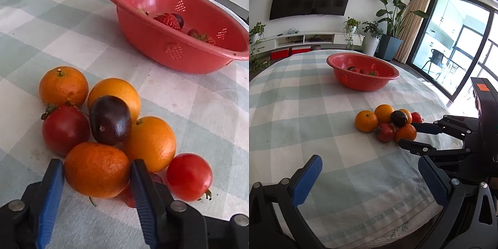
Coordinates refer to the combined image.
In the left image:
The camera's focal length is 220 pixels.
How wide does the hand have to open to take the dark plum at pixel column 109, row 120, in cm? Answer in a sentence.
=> The dark plum at pixel column 109, row 120 is approximately 2.4 centimetres in width.
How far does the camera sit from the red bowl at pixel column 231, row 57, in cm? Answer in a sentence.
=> Relative to the camera, the red bowl at pixel column 231, row 57 sits at a depth of 16.0 centimetres.
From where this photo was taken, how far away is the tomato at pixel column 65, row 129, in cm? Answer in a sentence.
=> From the viewpoint of this photo, the tomato at pixel column 65, row 129 is 13.4 centimetres away.
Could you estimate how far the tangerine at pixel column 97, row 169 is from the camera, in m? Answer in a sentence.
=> Measured from the camera, the tangerine at pixel column 97, row 169 is 0.109 metres away.
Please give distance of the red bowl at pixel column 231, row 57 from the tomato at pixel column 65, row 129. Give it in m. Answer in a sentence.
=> As the crow flies, the red bowl at pixel column 231, row 57 to the tomato at pixel column 65, row 129 is 0.150 metres.
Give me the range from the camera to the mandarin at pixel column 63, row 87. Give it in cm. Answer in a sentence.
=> Relative to the camera, the mandarin at pixel column 63, row 87 sits at a depth of 15.2 centimetres.
